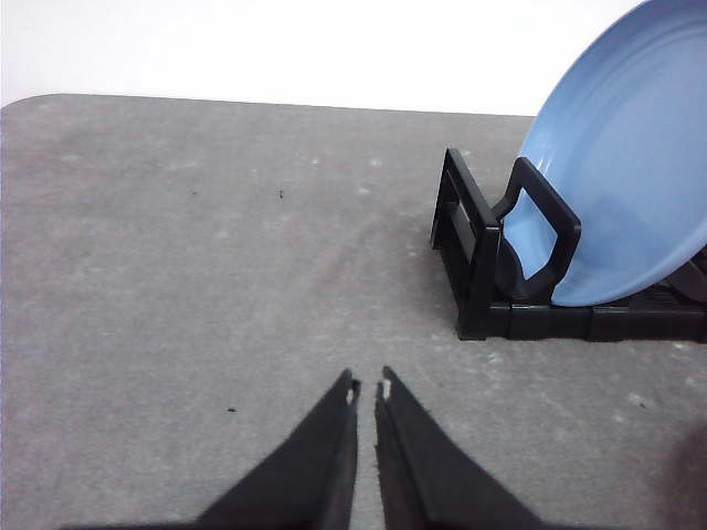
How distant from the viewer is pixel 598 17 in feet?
2.14

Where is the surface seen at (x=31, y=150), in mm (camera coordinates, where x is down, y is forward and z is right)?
(-115, 509, -340)

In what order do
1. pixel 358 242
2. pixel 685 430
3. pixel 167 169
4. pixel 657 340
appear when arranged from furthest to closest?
1. pixel 167 169
2. pixel 358 242
3. pixel 657 340
4. pixel 685 430

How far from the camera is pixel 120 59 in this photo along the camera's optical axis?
2.164 feet

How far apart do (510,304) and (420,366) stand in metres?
0.07

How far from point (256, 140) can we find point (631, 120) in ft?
1.27

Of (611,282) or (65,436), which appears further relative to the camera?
(611,282)

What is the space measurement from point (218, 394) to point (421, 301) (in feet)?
0.48

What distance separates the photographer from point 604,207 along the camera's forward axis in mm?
333

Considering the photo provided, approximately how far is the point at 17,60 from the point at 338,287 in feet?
1.99

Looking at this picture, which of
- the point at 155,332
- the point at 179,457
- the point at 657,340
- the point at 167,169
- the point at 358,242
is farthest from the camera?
the point at 167,169

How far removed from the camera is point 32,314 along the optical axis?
1.001ft

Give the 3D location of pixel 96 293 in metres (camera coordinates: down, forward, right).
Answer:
(0.019, 0.326, -0.175)

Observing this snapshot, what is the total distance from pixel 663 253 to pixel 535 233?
0.12m

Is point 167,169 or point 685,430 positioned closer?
point 685,430

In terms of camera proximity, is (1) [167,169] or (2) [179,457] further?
(1) [167,169]

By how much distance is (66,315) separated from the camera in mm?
306

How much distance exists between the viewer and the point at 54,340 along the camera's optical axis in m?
0.29

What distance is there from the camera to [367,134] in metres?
0.62

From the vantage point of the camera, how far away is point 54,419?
0.798 ft

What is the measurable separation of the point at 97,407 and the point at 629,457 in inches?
10.35

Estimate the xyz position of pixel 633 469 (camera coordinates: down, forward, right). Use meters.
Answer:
(0.099, 0.242, 0.127)

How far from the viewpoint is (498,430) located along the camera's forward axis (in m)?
0.26
